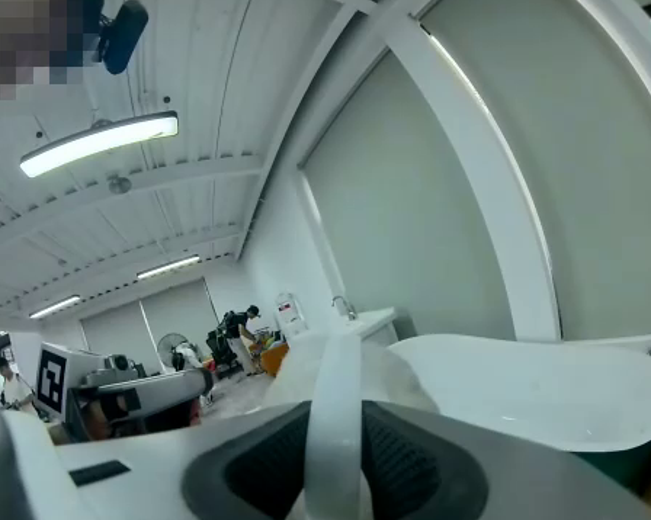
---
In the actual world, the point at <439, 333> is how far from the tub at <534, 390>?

0.75m

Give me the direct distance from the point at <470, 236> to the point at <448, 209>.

0.21m

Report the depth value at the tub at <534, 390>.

0.67m

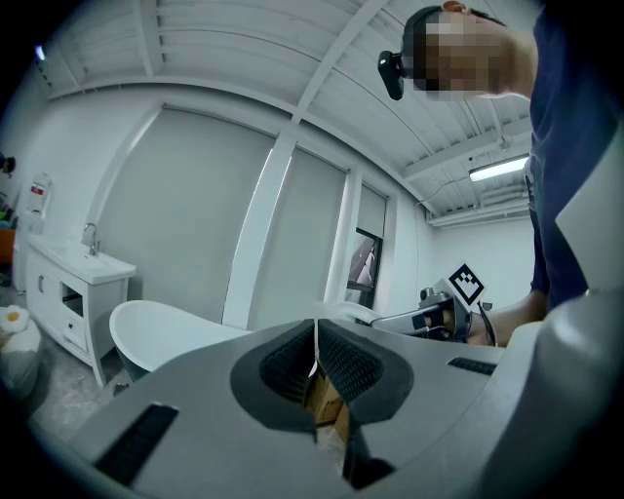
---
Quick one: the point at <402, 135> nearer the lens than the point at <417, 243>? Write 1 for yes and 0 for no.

1

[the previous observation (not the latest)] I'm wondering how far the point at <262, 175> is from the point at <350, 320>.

2.01m

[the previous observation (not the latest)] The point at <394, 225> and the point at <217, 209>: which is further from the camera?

the point at <217, 209>

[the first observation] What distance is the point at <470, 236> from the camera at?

1.12m

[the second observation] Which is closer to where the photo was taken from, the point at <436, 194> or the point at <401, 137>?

the point at <401, 137>

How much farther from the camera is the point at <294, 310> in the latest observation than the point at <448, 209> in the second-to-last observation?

0.25m

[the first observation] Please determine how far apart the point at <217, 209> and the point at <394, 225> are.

2.84m

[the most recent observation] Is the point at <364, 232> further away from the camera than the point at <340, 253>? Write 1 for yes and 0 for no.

1

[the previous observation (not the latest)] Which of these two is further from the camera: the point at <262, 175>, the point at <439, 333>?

the point at <262, 175>

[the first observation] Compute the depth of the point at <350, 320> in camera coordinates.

1.93m

